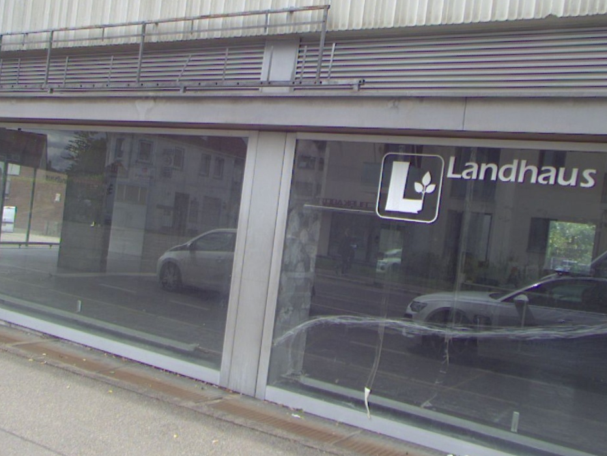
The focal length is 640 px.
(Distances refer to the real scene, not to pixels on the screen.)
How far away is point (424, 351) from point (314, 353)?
2084 millimetres

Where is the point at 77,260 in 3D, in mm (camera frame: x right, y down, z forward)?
(-4686, 646, 13063)

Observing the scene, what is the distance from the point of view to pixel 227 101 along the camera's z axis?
550 centimetres

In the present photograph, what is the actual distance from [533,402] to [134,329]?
14.2 ft

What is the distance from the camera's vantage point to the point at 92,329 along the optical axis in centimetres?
693

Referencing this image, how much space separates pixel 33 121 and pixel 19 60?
35.1 inches

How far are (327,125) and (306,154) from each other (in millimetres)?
738

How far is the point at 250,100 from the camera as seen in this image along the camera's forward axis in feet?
17.7

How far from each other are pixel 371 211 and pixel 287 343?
1249cm

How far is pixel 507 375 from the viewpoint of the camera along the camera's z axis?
25.5 ft

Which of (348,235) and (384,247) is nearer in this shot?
(348,235)

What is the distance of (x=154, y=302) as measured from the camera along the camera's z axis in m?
9.75

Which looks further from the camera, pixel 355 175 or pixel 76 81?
pixel 355 175

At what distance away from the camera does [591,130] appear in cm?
415

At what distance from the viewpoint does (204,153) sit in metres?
12.5

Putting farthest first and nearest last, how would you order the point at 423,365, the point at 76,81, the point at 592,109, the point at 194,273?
the point at 194,273 > the point at 423,365 > the point at 76,81 > the point at 592,109

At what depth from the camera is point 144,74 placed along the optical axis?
21.1 feet

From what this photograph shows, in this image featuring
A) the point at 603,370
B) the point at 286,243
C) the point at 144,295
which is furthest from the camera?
the point at 144,295

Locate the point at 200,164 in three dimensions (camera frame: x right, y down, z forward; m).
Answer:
(-2.05, -1.21, 12.55)

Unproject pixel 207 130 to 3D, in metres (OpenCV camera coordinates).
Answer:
(-0.91, -0.88, 6.00)

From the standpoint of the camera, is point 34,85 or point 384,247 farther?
point 384,247

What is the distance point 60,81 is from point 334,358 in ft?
14.1

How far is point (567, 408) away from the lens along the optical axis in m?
6.49
